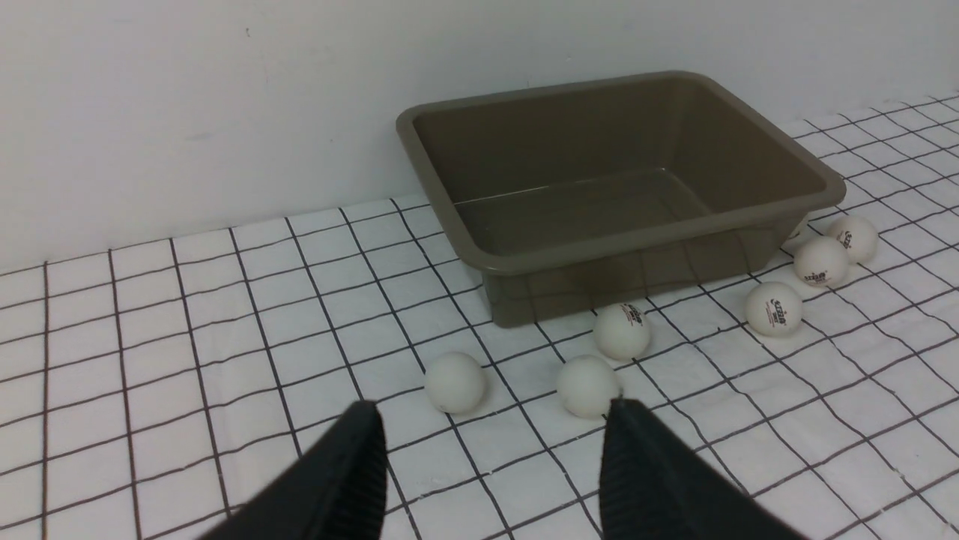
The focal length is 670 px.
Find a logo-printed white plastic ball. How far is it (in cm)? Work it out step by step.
Pixel: (820, 263)
Edges: (821, 236), (821, 286)
Span in pixels = 286 - 236 = 50 px
Physical span ≈ 4.0 cm
Depth = focal length × physical span / span in pixels = 670 × 4.0 / 50 = 53.6 cm
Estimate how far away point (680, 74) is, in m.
0.646
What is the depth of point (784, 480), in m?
0.422
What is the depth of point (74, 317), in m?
0.508
